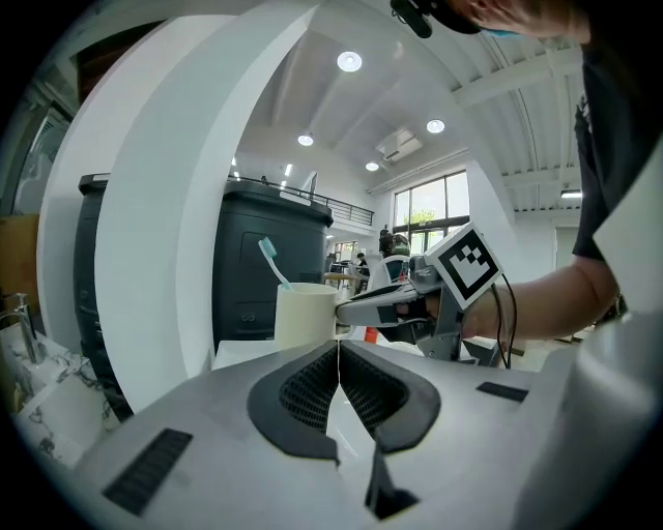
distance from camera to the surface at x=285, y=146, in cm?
Its depth is about 462.1 cm.
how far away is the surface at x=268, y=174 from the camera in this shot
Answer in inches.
It's about 199.4 in away.
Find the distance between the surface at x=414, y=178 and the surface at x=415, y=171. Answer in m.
Roughly 0.320 m in a straight line.
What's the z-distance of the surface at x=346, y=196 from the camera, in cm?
Roughly 623.8 cm from the viewpoint.
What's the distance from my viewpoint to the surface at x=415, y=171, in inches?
The camera is 184.1 in from the surface at x=415, y=171.
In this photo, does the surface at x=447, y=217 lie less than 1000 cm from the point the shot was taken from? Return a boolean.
True
